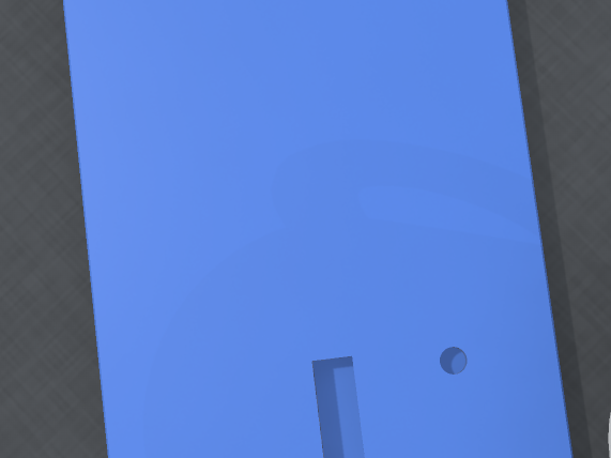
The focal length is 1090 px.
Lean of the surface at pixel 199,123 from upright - 90°
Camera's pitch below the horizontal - 82°
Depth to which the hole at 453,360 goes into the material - 0.4 centimeters
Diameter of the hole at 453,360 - 0.7 centimeters
